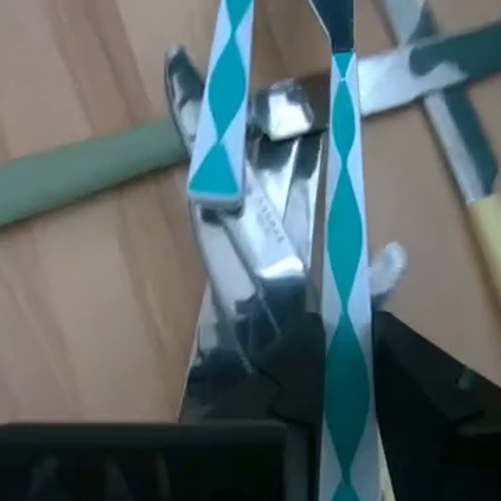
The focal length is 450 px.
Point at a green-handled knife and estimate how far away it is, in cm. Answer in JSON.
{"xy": [35, 181], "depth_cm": 13.3}
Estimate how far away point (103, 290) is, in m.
0.133
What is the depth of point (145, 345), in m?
0.131
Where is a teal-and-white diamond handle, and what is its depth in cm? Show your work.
Location: (223, 113)
Opposite edges: (203, 102), (247, 105)
Apparent size = √((247 - 203)² + (105 - 102)²) = 44 px
True size ≈ 1.2 cm
Distance = focal length × true size / apparent size = 450 × 1.2 / 44 = 12.3 cm
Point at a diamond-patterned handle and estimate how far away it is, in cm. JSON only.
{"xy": [343, 347], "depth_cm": 9.3}
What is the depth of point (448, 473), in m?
0.060
